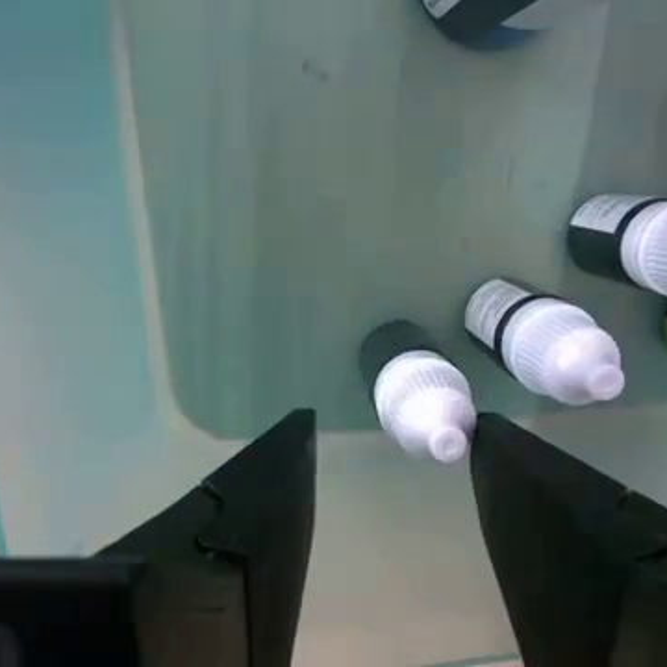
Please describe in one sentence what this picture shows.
Several small dark bottles with white caps lie on a greenish surface, with two black gripper fingers reaching in from the bottom of the view.

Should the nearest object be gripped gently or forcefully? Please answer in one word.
Gently

Aligning with the small white-capped bottle at [423, 388]. Lateral correction? Vertical correction?
right 0.3 cm, then up 1.0 cm

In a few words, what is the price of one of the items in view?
The photo cannot tell.

